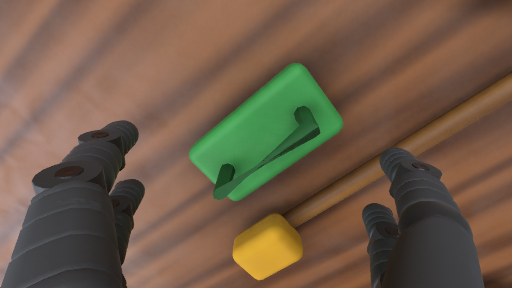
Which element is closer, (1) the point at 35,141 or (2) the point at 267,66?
(2) the point at 267,66

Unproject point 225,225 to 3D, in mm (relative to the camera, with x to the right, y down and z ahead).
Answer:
(-30, 81, 230)

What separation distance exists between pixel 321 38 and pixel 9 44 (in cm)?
22.9

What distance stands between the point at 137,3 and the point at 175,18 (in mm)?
27

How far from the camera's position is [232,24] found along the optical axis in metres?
0.161

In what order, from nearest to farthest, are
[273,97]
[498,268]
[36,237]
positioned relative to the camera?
[36,237], [273,97], [498,268]

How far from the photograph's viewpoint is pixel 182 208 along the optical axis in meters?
0.224

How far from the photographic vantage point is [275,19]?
159 millimetres

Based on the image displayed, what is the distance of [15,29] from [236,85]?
0.537 ft

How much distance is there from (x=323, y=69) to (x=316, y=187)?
0.102m

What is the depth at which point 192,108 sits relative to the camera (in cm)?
18.5

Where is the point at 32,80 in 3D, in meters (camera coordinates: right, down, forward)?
(-0.175, -0.050, 0.182)

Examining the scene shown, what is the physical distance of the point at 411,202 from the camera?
0.081 meters

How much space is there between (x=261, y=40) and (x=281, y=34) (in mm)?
14

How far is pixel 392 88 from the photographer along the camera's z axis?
0.571 ft

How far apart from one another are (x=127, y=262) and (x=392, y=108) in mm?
302

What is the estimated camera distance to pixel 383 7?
0.506 ft

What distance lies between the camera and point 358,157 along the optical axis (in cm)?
19.7

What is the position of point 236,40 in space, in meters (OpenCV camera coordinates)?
(-0.014, -0.074, 0.165)

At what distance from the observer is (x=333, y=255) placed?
24.0 centimetres

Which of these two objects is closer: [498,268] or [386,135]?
[386,135]

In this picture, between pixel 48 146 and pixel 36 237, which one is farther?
pixel 48 146

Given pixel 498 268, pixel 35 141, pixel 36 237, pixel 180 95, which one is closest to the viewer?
pixel 36 237
